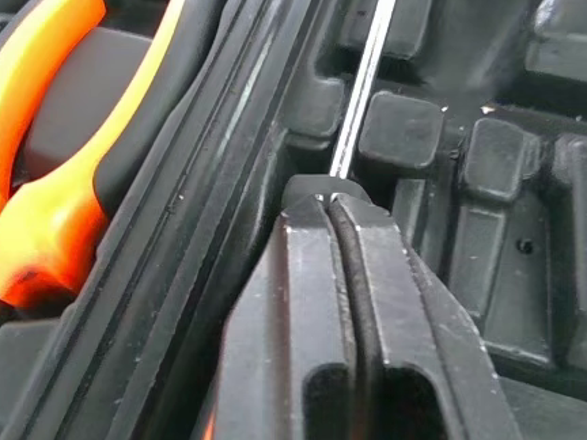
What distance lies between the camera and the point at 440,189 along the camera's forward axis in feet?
0.375

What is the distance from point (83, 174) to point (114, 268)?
0.023 meters

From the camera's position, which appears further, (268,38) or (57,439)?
(268,38)

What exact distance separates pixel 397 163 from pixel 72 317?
7.0 cm

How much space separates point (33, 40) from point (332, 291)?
97 mm

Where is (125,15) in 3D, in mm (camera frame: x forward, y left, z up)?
(145, 47, 57)

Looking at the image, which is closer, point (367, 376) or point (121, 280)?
point (367, 376)

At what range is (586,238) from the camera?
0.105 meters

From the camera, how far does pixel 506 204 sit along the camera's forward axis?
110 mm

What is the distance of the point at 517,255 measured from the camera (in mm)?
110

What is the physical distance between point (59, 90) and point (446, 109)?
0.308ft

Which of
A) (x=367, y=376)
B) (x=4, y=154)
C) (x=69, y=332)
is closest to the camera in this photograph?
(x=367, y=376)

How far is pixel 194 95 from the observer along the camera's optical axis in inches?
4.52

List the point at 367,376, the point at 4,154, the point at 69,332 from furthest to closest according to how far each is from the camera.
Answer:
the point at 4,154, the point at 69,332, the point at 367,376

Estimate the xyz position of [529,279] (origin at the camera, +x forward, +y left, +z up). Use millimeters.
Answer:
(108, -47, -12)

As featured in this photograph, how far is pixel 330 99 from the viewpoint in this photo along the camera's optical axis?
121 millimetres

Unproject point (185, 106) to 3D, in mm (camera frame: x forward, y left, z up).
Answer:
(113, 23, 24)

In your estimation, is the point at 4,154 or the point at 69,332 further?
the point at 4,154

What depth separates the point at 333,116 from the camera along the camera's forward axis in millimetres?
119

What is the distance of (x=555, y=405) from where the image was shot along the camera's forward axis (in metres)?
0.101

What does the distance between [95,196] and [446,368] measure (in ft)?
0.243

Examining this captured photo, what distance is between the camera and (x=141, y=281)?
9.6cm

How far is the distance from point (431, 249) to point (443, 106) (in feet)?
0.132
